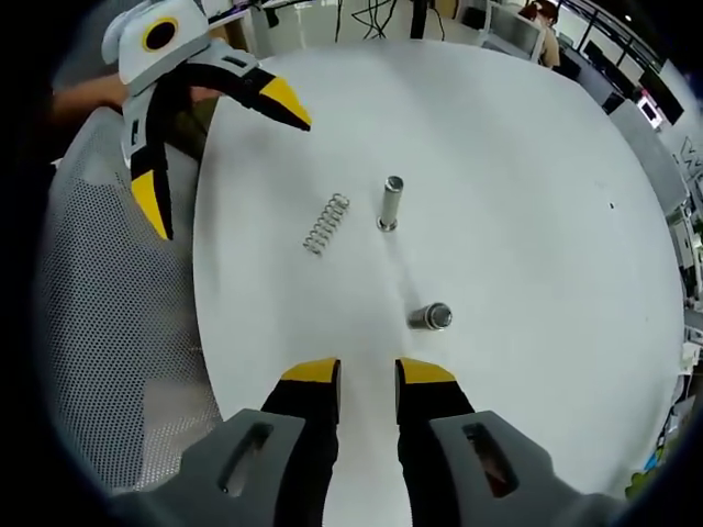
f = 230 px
Need to know how much deeper the point at (x=337, y=132) is than the point at (x=220, y=91). [cm] Just the number.
9.7
How far is the loose spring seen at (x=326, y=223) from me, looking through this camera in cm? Just the number.
19.1
Is the point at (x=511, y=301) or the point at (x=199, y=220) the nearer one?
point at (x=511, y=301)
How far does the camera sit from the point at (x=476, y=169) in cm? Just the number.
21.0
Please estimate how far the point at (x=199, y=220) lies from the loose spring seen at (x=326, y=223). [cm] Just the number.
13.8
